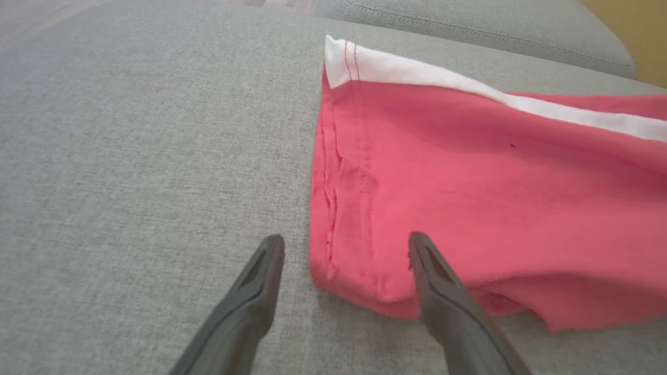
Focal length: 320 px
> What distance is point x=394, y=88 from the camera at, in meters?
I'd estimate 0.171 meters.
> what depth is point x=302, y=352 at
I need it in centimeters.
That's 10.3 centimeters.
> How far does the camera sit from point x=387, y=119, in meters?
About 0.175 meters from the camera.
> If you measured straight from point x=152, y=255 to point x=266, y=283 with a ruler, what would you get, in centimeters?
6.4 centimeters or so.
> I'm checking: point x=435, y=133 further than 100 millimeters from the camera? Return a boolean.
True
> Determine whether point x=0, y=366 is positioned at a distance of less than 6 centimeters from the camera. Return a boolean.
False
